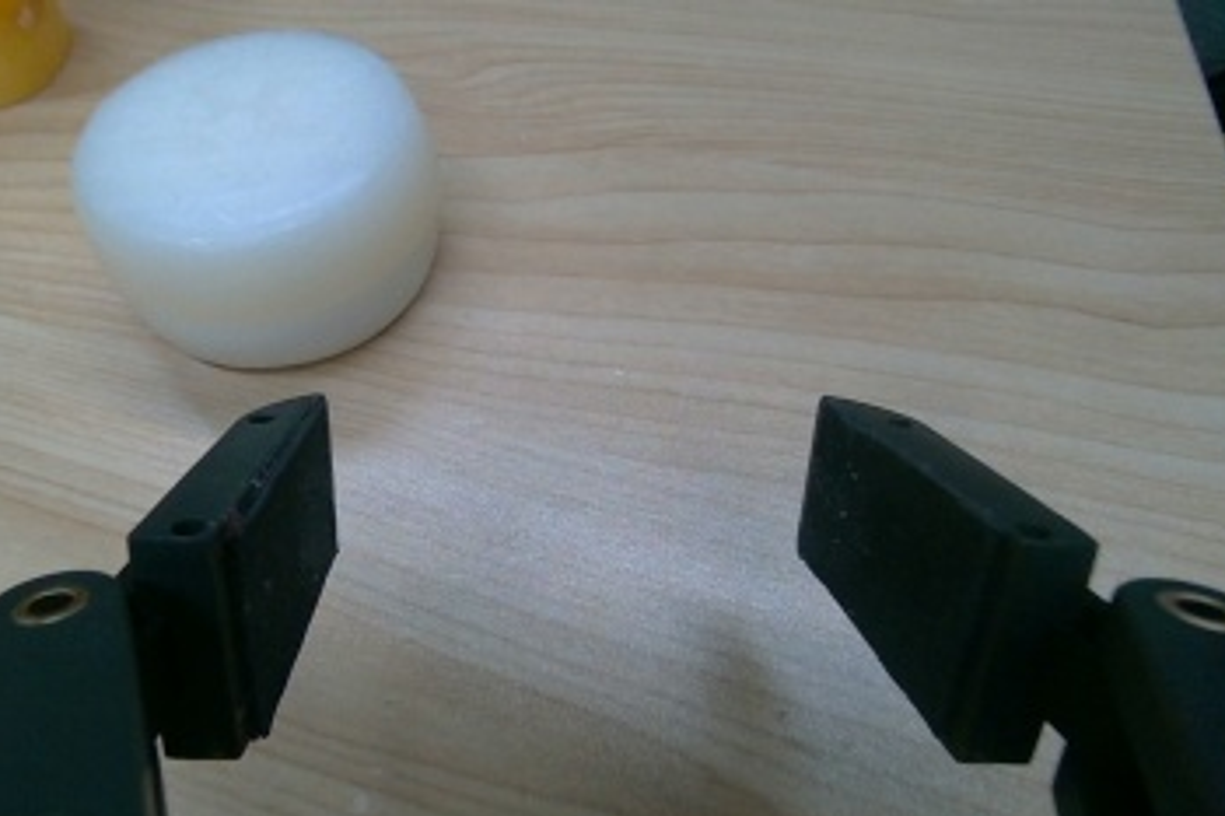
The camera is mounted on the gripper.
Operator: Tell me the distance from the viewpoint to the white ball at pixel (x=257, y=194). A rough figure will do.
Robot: 12 centimetres
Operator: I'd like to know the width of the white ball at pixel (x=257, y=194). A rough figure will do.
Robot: 6 centimetres
